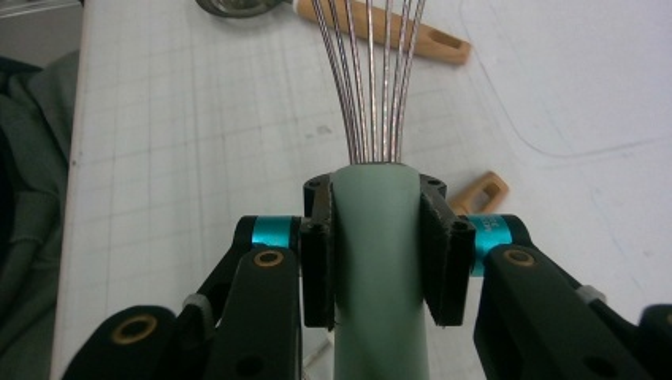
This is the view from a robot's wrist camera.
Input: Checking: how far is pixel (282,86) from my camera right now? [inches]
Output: 9.0
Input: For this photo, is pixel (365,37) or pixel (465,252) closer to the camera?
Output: pixel (465,252)
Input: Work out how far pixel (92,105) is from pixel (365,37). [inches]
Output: 7.6
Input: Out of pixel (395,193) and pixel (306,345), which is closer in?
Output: pixel (395,193)
